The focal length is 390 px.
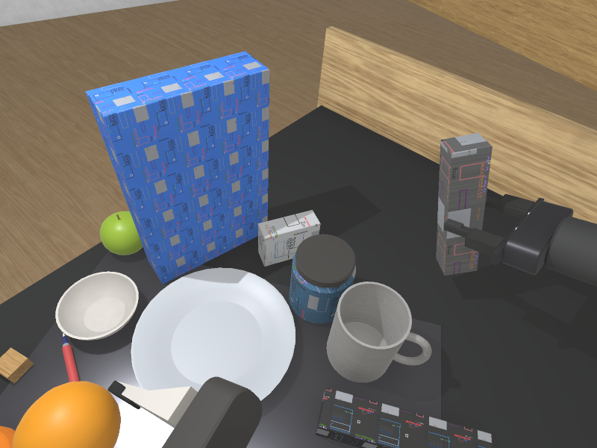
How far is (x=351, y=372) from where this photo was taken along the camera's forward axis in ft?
1.603

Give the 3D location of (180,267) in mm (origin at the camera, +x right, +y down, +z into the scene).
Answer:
(-177, 66, 582)

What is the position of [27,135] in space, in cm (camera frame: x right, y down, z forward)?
(-135.6, -44.3, 193.9)

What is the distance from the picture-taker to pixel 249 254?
633 mm

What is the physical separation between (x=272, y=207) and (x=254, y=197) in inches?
4.88

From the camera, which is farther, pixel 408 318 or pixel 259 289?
pixel 259 289

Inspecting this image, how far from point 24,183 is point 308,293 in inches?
69.00

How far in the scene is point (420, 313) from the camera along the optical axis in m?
0.581

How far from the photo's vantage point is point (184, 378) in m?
0.488

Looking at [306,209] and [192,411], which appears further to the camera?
[306,209]

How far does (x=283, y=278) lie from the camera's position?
0.606 meters

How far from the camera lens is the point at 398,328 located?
49.5 centimetres

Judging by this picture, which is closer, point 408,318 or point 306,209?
point 408,318

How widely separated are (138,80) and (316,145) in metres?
0.475

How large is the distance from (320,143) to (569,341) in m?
0.566

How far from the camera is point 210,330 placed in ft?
1.751

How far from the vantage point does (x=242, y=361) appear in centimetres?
50.8
